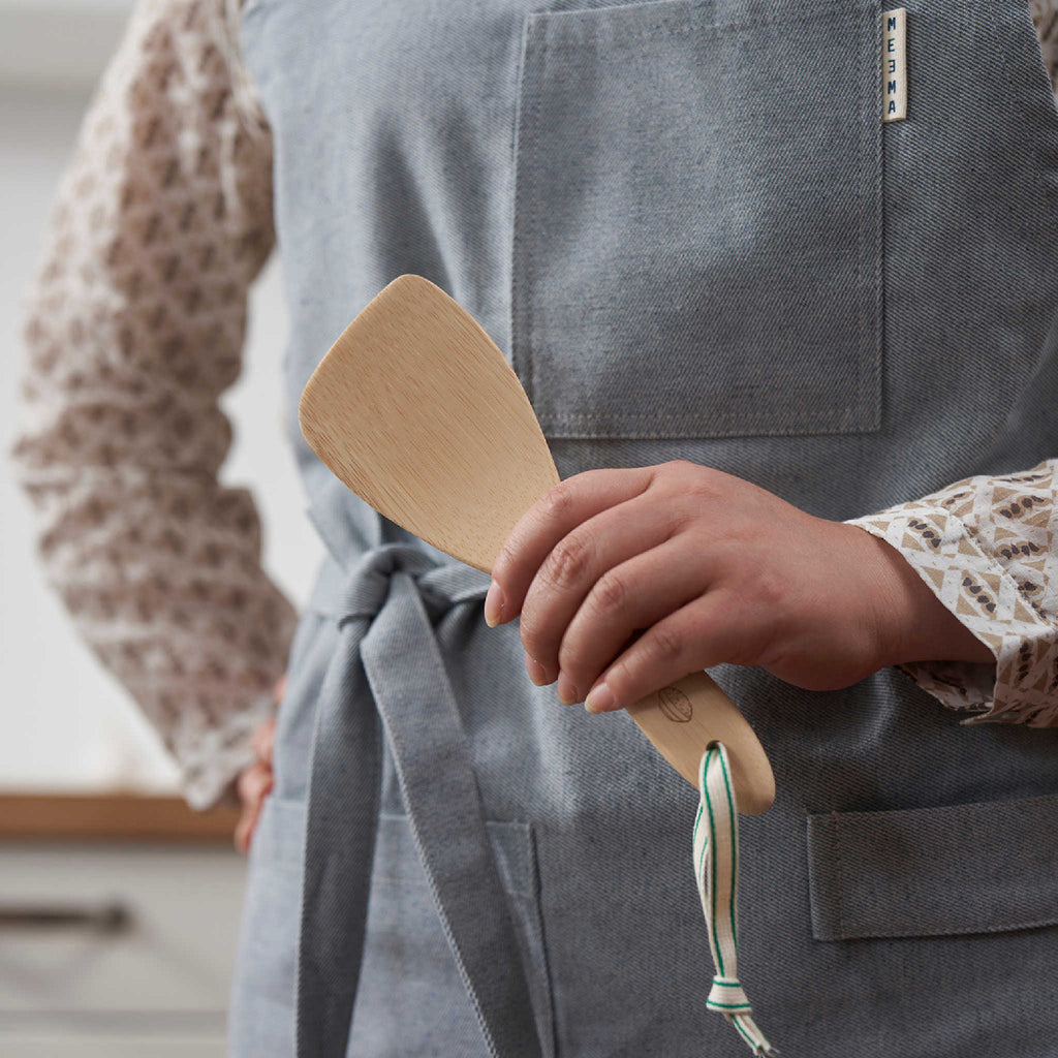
the bamboo rice paddle located at (476,478) width, estimated:
2.2 inches.
breadth of the white fabric label tag:
0.4 inches.
approx. length of the bamboo rice paddle located at (476,478):
8.3 inches.
